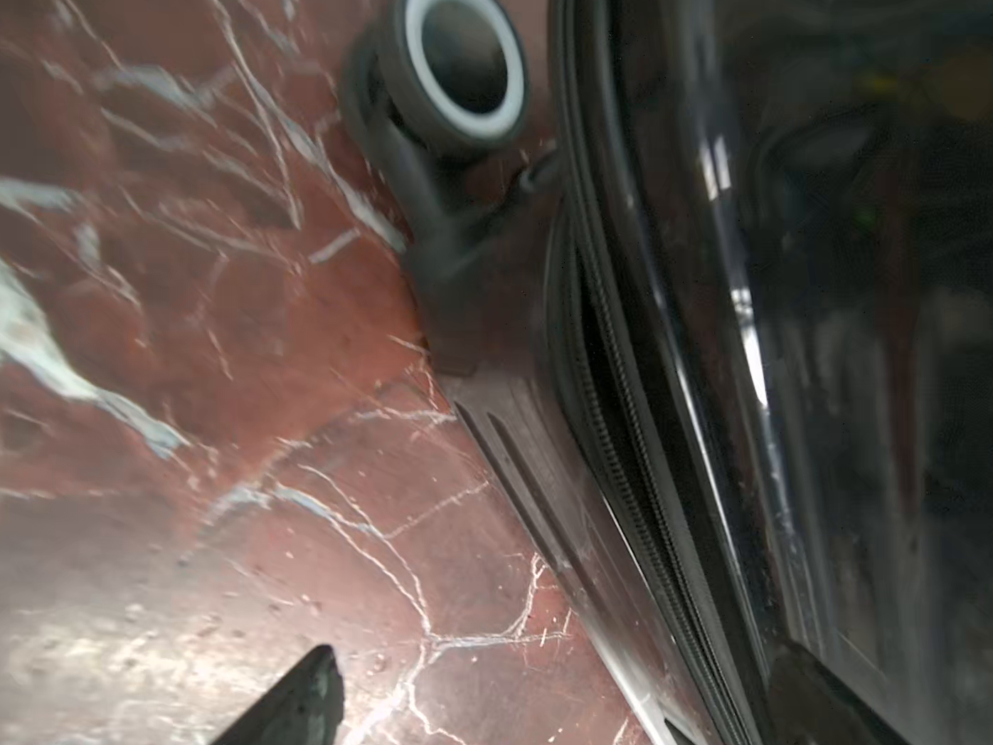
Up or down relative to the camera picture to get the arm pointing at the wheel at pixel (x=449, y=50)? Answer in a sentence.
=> The answer is up.
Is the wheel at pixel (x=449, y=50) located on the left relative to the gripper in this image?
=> Yes.
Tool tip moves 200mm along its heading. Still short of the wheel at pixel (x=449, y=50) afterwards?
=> No.
